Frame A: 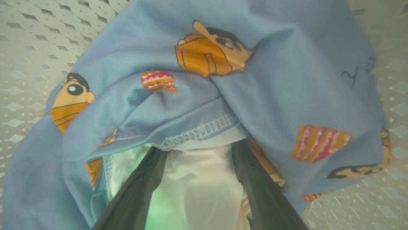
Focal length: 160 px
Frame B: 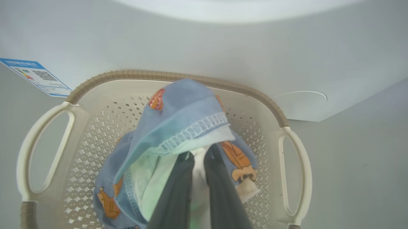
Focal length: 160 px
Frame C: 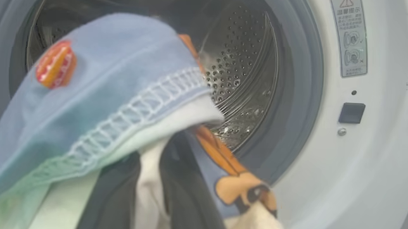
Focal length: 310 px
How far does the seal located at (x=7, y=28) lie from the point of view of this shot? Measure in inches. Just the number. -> 9.1
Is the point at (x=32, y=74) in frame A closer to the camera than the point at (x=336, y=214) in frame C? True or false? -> True.
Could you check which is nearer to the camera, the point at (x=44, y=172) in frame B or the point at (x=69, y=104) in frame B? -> point at (x=69, y=104) in frame B
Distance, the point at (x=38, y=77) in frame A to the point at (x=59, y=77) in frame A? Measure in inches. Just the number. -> 0.5
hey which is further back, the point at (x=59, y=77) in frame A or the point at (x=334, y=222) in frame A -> point at (x=334, y=222) in frame A
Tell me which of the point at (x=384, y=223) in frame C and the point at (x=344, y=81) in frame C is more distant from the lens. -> point at (x=384, y=223) in frame C
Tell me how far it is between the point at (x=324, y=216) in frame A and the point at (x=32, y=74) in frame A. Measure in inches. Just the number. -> 11.9
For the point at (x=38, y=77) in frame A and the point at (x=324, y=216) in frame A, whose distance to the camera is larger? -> point at (x=324, y=216) in frame A
